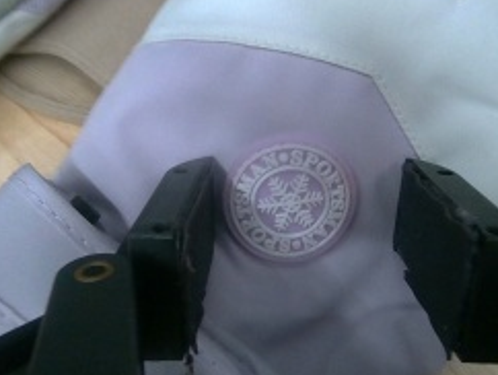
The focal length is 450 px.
- Using the usual image convention with the origin at the top-left corner, which has a smaller row index: the lilac-and-white fabric glove or the snowflake badge?
- The lilac-and-white fabric glove
- Is the lilac-and-white fabric glove lost if only the right half of the frame is kept?
- No
